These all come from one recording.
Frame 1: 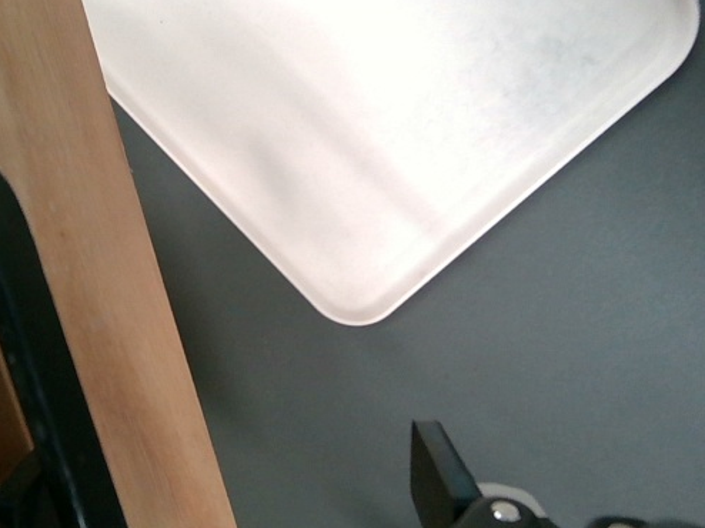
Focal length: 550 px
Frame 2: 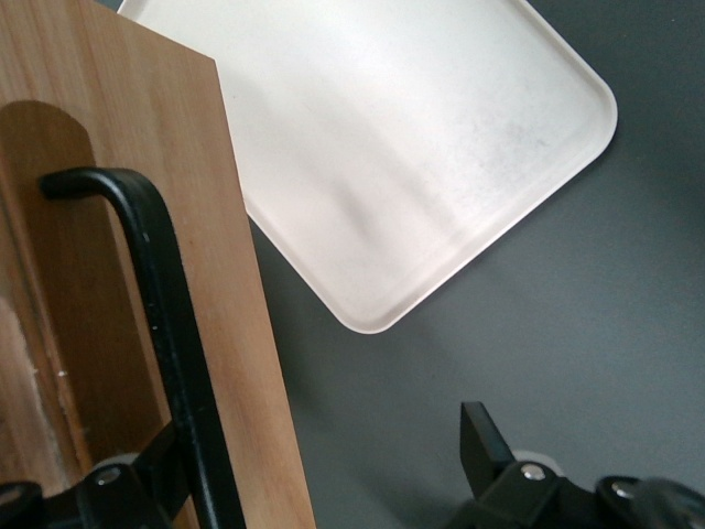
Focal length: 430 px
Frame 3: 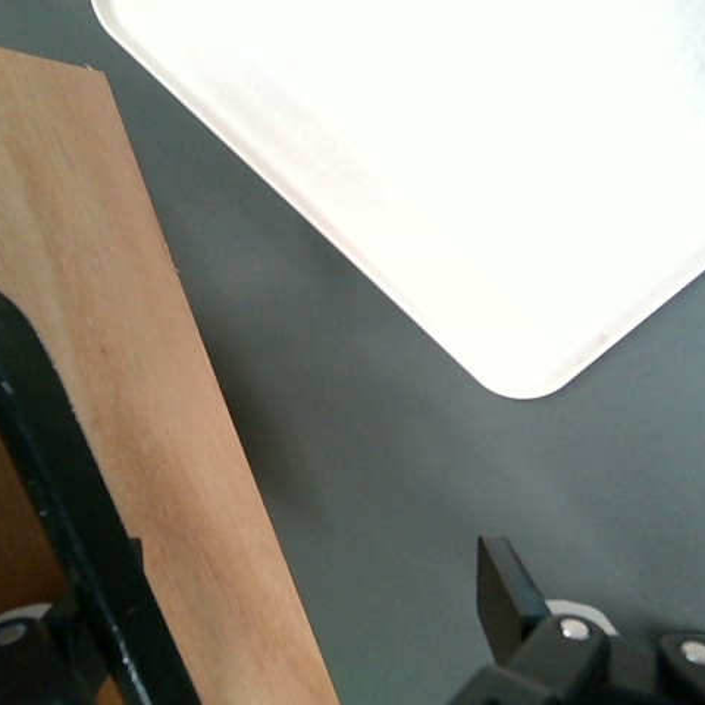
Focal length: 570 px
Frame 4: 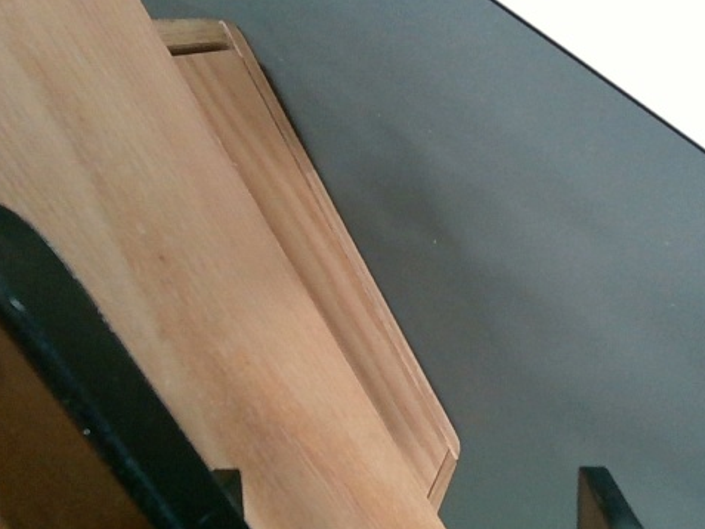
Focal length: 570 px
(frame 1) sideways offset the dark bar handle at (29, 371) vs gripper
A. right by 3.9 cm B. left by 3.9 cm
B
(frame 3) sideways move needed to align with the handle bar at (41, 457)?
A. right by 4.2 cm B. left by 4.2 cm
B
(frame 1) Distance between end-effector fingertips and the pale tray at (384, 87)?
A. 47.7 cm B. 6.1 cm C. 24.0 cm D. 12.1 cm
C
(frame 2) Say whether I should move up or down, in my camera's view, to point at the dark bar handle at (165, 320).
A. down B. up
B
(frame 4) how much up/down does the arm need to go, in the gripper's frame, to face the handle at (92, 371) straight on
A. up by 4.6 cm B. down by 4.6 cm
A
